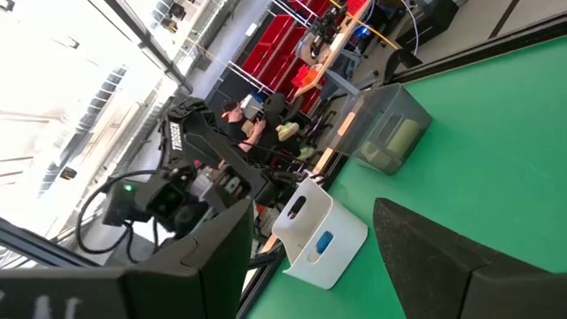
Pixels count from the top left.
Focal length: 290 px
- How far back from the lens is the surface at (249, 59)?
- 3.65 meters
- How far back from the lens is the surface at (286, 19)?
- 3.55 meters
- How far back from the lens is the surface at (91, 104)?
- 3.36 meters
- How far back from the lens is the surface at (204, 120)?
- 0.69 meters
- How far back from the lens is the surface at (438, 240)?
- 0.07 meters
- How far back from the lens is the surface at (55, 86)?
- 3.05 meters
